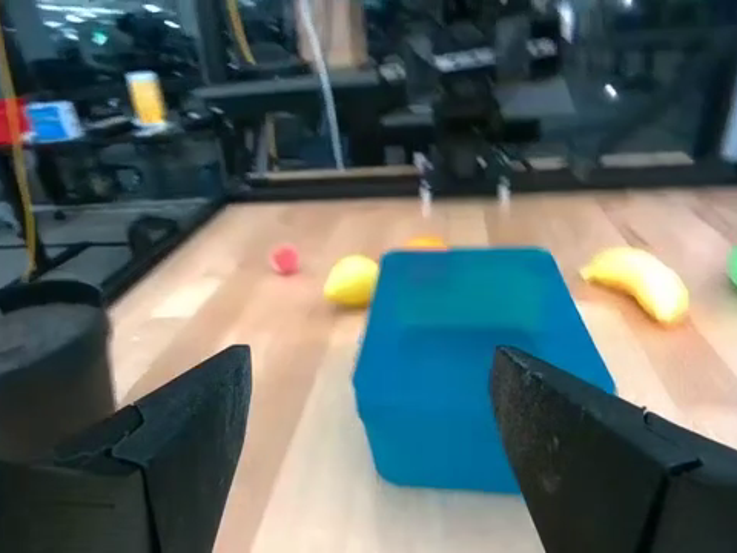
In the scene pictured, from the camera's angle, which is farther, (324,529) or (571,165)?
(571,165)

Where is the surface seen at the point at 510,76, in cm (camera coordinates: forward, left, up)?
(51.4, -14.1, 20.1)

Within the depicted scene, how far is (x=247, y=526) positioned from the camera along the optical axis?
254mm

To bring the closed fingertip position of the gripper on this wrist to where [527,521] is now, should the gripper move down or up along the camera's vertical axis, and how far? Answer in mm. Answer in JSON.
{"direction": "down", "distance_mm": 102}

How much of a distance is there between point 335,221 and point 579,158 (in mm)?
341

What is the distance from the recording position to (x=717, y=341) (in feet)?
1.252

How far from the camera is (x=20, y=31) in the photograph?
3.327 metres

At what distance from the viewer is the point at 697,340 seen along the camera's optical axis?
38.5cm

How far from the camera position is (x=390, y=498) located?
26.9 centimetres

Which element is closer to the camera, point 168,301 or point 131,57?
point 168,301

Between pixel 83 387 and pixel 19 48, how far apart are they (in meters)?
4.214

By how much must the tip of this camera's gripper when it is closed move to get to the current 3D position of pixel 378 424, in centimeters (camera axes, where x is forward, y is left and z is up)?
(14.9, -0.4, -5.7)

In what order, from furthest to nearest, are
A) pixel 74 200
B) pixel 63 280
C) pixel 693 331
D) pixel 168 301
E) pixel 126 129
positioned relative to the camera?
pixel 74 200
pixel 126 129
pixel 168 301
pixel 693 331
pixel 63 280

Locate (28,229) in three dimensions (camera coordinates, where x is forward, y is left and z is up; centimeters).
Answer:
(254.5, 184.9, 25.5)

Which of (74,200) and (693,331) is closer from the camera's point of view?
(693,331)

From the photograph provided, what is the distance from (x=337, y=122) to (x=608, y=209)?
1.990 ft

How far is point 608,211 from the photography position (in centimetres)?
64.2

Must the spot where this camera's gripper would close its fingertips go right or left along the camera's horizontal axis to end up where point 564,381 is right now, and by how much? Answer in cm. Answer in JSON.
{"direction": "right", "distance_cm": 3.2}

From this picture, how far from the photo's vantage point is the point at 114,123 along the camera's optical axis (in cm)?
219.2

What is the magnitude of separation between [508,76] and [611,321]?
10.39 inches

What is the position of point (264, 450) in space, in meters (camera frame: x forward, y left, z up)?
(0.302, 0.065, -0.108)

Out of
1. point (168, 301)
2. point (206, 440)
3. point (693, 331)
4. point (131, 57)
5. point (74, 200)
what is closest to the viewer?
point (206, 440)

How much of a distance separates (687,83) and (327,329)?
0.548 meters

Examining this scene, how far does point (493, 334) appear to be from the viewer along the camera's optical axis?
0.403m

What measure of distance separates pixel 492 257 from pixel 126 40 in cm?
390.3

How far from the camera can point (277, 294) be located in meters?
0.495

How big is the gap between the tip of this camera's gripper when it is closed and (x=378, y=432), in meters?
0.164
